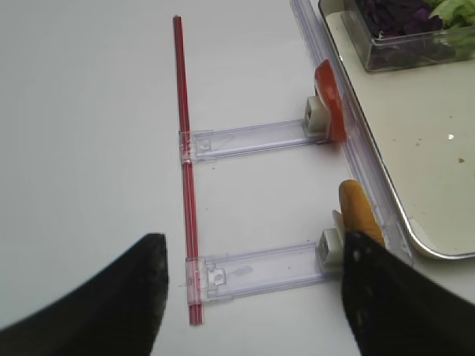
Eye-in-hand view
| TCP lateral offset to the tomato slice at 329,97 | Right by 7.3 centimeters |
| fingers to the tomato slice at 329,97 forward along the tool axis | 25.4 centimeters |
